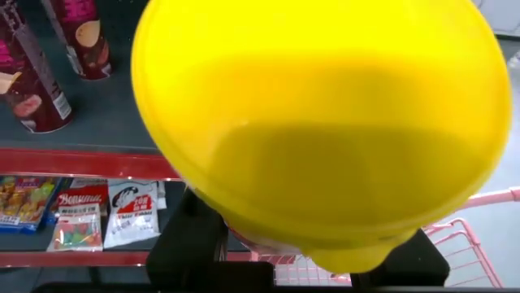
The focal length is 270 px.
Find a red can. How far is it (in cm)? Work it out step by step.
Pixel: (73, 13)
Edges: (63, 43), (100, 26)
Apparent span = sqrt((100 - 63)^2 + (43 - 26)^2) = 41 px
Actual span ≈ 6.3 cm
Depth = focal length * actual span / apparent span = 270 * 6.3 / 41 = 41.5 cm
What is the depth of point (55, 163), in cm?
37.1
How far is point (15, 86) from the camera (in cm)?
31.7
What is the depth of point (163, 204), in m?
0.741
